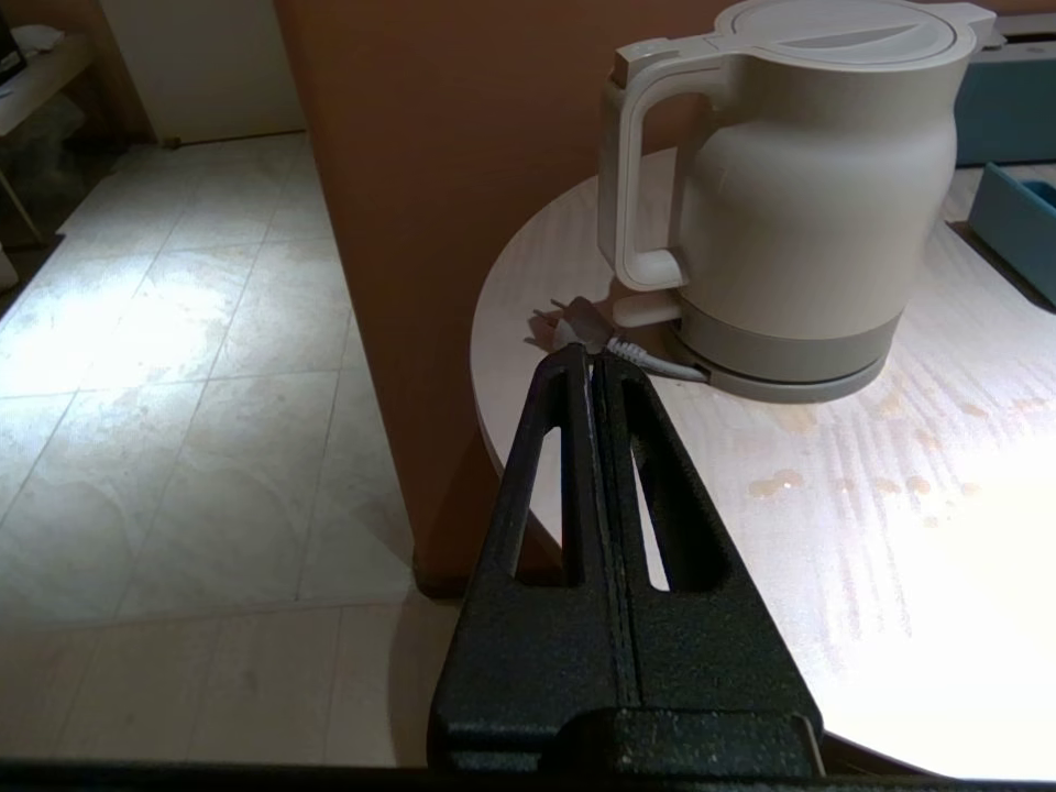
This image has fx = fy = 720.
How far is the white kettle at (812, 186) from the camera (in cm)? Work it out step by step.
Physical size ≈ 18.1 cm
Edge pixels: (604, 128), (934, 221)
Size in pixels = √((934 - 604)² + (221 - 128)²) = 343 px
Distance = focal length · physical size / size in pixels = 720 · 18.1 / 343 = 38.0 cm
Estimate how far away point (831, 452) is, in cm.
41.0
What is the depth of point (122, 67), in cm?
268.7
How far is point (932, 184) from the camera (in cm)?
36.1
